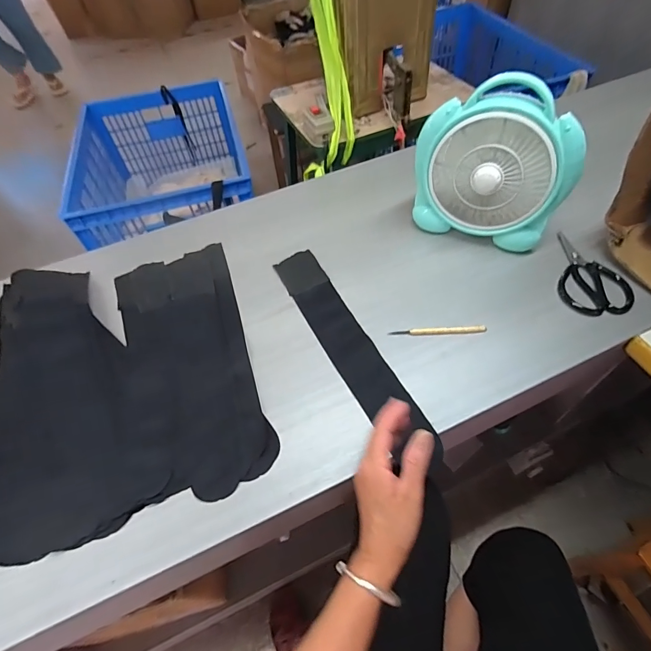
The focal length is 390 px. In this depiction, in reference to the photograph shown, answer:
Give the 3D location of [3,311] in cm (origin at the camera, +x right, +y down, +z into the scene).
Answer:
(-50.9, -2.3, 62.3)

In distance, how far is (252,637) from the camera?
98.7cm

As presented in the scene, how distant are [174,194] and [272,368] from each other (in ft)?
3.127

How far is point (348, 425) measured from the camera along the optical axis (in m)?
0.532

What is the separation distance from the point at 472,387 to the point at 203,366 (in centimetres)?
39.2

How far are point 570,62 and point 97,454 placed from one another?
69.15 inches

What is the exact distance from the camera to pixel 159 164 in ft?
6.184

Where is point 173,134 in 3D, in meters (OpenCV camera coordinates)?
(-0.693, -0.873, 1.796)

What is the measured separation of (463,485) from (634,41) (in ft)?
5.177

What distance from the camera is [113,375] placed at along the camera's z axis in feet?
1.865

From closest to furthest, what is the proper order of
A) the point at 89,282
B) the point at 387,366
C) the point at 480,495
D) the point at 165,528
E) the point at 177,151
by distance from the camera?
the point at 165,528, the point at 387,366, the point at 89,282, the point at 480,495, the point at 177,151

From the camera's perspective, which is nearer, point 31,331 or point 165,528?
point 165,528

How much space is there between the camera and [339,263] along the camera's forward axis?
69.3cm

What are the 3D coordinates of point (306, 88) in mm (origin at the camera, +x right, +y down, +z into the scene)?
(-51, -653, 1085)

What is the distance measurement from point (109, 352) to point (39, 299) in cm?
14.6

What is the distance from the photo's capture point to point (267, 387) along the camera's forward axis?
1.863 feet

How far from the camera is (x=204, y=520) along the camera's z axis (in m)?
0.477

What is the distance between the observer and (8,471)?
0.494m

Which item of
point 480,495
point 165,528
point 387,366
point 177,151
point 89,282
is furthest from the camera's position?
point 177,151

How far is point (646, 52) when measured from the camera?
129.7 centimetres

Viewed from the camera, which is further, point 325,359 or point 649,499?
point 649,499

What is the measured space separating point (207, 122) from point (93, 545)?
1.781 m

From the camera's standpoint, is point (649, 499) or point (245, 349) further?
point (649, 499)
